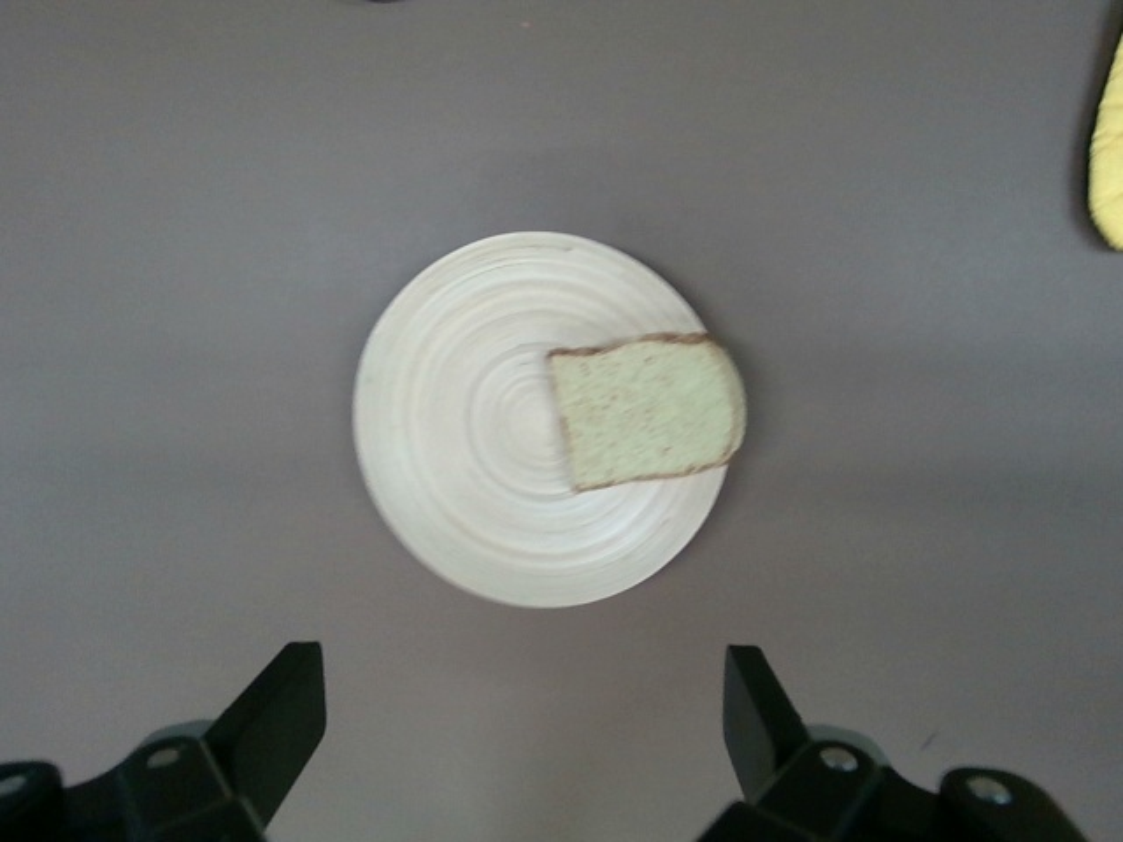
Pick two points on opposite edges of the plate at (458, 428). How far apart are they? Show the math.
Real size ≈ 30.8 cm
Opposite edges: (506, 234), (561, 605)
Apparent size = √((561 - 506)² + (605 - 234)²) = 375 px
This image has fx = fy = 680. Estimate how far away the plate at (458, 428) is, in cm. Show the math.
Depth = focal length × real size / apparent size = 680 × 30.8 / 375 = 55.9 cm
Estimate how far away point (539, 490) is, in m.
0.58
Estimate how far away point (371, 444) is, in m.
0.57
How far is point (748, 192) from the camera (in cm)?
52.7
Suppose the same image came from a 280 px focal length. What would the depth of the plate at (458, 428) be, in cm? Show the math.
Depth = focal length × real size / apparent size = 280 × 30.8 / 375 = 23.0 cm
